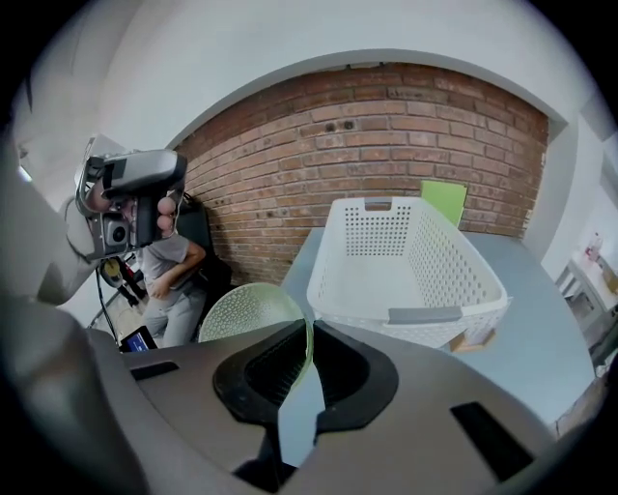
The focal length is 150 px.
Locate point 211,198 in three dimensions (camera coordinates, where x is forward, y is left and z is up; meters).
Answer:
(0.872, 0.669, 0.354)

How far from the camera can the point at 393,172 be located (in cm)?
50.3

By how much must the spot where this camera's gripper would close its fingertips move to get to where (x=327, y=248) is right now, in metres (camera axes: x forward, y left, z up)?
(0.149, -0.041, 0.054)

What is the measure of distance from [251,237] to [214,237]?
425mm

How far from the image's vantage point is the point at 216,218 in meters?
0.967

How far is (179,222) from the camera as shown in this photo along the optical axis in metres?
0.934

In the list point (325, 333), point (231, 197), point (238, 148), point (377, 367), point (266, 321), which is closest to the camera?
point (377, 367)

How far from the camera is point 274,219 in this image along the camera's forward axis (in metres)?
0.825

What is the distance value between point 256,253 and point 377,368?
1.095 metres

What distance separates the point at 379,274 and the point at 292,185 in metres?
0.550

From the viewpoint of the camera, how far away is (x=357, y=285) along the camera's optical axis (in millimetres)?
413

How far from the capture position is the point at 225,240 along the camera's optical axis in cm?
108.8

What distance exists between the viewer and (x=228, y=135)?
23.10 inches

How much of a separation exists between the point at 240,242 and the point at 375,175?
0.969m

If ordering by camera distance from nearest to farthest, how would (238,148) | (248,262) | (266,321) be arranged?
(266,321), (238,148), (248,262)

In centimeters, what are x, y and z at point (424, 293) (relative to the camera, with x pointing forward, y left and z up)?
(30.7, -29.8, -11.2)

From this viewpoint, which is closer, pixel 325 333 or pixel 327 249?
pixel 325 333

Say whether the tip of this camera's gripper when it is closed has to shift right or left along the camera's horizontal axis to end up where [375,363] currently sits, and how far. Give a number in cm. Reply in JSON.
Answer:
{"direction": "right", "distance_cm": 3.7}

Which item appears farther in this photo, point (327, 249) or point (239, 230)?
point (239, 230)

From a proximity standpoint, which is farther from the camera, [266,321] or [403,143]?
[403,143]

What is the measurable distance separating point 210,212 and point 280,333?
1177 millimetres

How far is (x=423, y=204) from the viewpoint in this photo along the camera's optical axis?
321 millimetres

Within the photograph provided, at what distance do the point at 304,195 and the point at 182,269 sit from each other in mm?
777

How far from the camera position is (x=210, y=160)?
2.297 feet

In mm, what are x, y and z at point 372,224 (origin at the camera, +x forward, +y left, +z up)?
(419, -195, 76)

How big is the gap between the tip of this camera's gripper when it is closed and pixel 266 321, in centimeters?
4.4

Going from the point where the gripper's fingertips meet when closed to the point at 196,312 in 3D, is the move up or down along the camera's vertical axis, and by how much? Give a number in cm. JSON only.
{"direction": "down", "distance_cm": 33.5}
